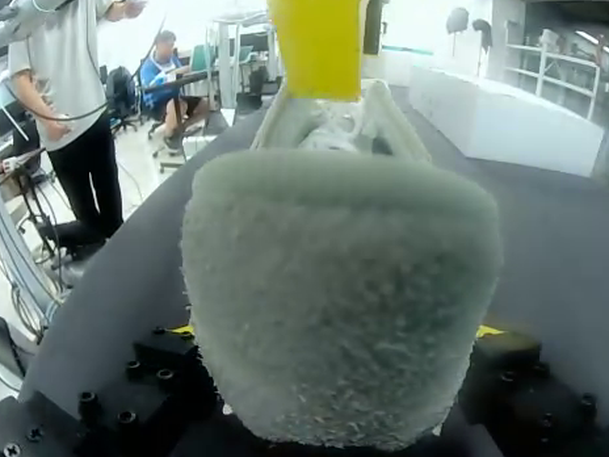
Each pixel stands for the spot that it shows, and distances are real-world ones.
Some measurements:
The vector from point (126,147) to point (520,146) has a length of 384 centimetres.
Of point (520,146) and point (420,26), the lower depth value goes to point (520,146).
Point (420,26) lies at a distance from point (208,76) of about 328 centimetres.
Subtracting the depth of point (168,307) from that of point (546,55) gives 187 centimetres.
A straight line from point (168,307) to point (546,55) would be 435 centimetres long.
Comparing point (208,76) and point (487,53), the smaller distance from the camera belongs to point (208,76).
